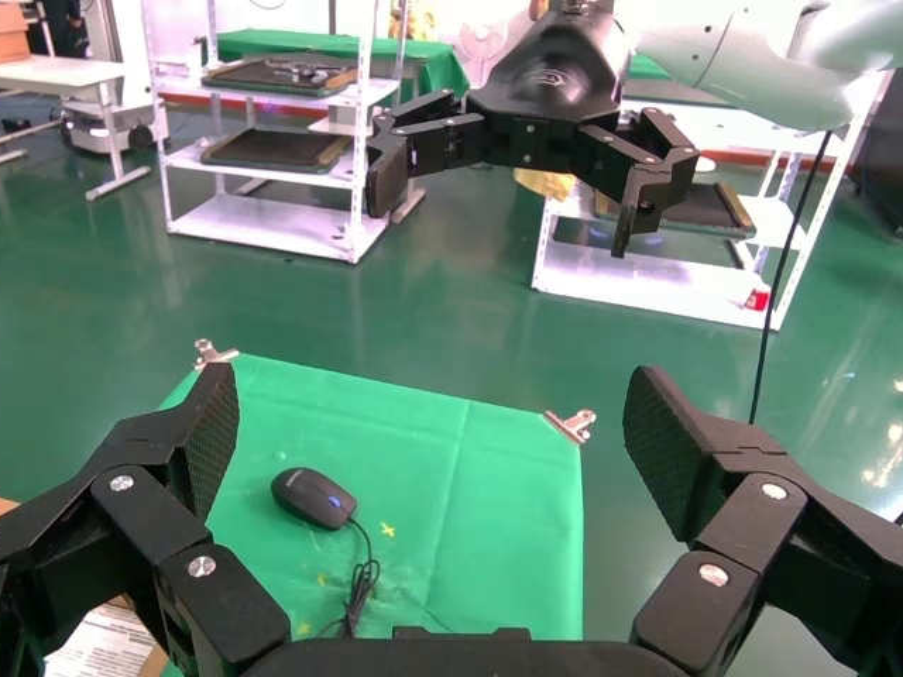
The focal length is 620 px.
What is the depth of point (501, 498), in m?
0.756
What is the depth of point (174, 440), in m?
0.122
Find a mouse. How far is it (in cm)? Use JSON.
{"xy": [311, 497], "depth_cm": 69.4}
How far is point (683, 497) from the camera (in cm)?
12.7
